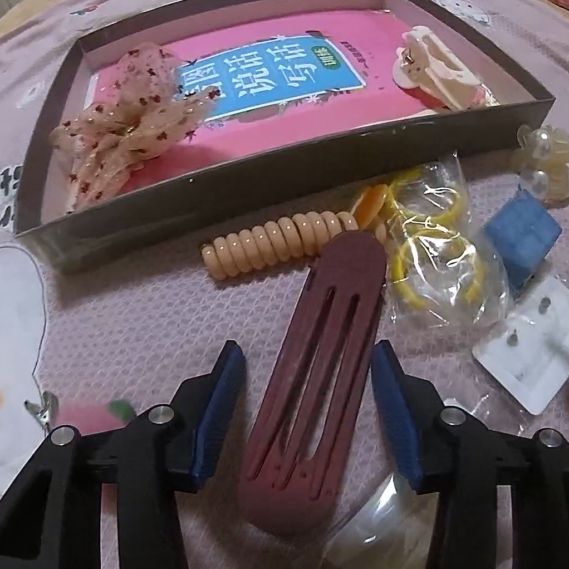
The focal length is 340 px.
Is the shallow box near <183, 188> closer to the image's left edge than to its right edge?
yes
Hooking the shallow box near <183, 188> and towing it rightward across the picture would take it which way, away from the centre or toward the centre?
toward the centre
